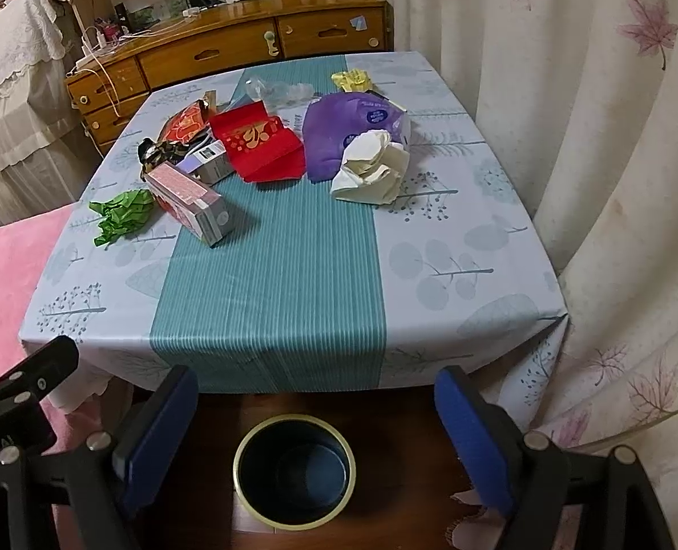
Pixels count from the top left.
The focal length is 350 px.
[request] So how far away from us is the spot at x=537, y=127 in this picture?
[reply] approximately 36.5 cm
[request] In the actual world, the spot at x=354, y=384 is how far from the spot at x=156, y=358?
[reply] approximately 22.1 cm
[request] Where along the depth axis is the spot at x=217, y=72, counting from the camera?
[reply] approximately 97.6 cm
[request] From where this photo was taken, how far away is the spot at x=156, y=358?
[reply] approximately 32.8 cm
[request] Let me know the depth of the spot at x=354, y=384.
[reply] approximately 38.7 cm
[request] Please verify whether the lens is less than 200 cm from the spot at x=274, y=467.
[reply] yes
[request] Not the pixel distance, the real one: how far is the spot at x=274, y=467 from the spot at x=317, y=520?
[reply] approximately 27.7 cm
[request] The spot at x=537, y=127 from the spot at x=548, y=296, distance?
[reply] approximately 22.1 cm
